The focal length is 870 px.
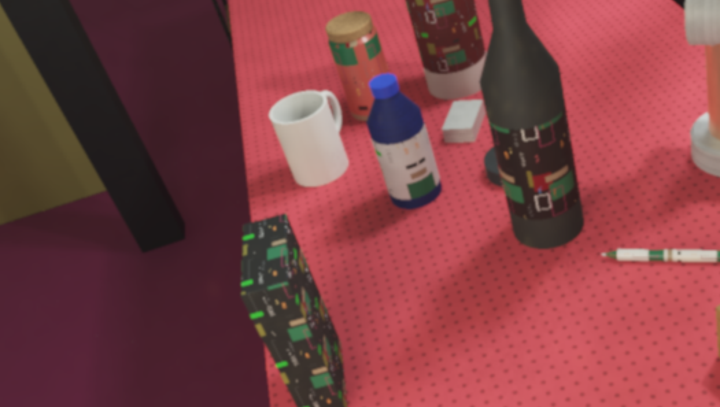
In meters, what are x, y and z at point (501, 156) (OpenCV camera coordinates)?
(0.137, -0.045, 0.835)

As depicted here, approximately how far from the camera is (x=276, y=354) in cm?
73.0

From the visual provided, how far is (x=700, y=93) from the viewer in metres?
1.017

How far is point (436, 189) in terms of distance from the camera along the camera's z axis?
3.270 ft

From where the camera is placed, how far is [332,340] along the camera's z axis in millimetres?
813

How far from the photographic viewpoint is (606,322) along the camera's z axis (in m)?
0.781

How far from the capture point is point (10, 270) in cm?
228.6

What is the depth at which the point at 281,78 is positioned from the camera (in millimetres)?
1347

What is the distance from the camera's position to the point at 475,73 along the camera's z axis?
3.756ft

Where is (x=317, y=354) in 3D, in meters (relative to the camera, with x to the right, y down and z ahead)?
(-0.035, 0.126, 0.734)

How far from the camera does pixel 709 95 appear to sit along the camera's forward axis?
866mm
